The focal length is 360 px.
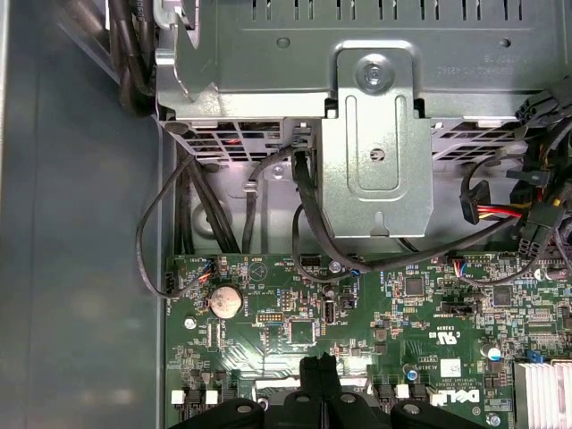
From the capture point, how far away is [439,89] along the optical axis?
0.16 metres

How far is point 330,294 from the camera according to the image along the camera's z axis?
0.22 m

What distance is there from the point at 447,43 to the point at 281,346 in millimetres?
191

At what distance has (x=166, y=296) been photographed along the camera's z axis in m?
0.21

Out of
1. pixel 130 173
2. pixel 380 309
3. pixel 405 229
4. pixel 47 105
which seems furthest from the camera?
pixel 380 309

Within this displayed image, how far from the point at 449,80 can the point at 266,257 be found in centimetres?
14.3

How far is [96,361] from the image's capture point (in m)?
0.15

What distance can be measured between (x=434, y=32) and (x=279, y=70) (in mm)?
72

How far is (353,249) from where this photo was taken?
243 millimetres

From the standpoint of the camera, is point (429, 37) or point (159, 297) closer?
point (429, 37)

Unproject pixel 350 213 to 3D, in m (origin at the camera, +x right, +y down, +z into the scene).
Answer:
(0.028, -0.003, 0.152)

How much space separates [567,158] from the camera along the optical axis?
0.524 ft

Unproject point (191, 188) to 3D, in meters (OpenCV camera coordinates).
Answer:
(-0.065, -0.022, 0.250)

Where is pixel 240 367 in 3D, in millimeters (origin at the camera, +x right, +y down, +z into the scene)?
(-28, 95, 227)

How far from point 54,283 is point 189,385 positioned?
0.435 feet

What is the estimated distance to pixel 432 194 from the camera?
0.501 ft

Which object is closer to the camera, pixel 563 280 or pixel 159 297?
pixel 159 297

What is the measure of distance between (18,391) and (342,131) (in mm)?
148

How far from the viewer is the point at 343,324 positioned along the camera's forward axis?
0.752ft

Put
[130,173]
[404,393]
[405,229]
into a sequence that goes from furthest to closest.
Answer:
[404,393]
[130,173]
[405,229]

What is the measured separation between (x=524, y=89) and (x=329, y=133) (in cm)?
9.0

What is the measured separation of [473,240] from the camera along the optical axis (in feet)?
0.72

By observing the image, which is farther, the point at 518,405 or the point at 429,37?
the point at 518,405
